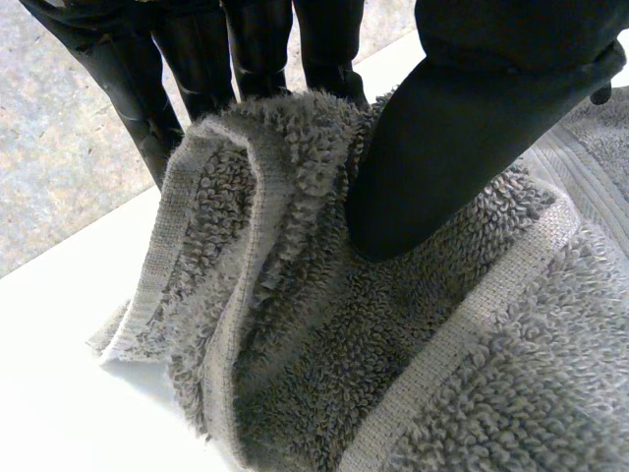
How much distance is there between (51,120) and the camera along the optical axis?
585 millimetres

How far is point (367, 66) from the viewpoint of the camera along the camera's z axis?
0.797 metres

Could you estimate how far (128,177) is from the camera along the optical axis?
663 millimetres

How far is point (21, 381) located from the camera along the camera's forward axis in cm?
33.7

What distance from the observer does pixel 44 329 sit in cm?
40.0

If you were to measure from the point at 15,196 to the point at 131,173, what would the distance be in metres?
0.169

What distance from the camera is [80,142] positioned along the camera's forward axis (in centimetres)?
61.1

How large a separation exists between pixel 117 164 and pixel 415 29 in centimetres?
71.3

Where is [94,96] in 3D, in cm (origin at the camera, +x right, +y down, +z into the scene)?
(-34.9, -22.5, 60.5)

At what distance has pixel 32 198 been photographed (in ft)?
1.965

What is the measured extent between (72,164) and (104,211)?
9.0 centimetres

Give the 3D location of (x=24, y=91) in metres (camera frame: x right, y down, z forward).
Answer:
(-0.426, -0.215, 0.558)

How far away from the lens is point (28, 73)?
1.823ft

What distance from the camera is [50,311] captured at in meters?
0.433

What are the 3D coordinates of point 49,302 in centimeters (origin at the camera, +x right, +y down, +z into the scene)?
(-31.4, 7.5, 45.2)

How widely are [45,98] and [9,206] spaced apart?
174mm
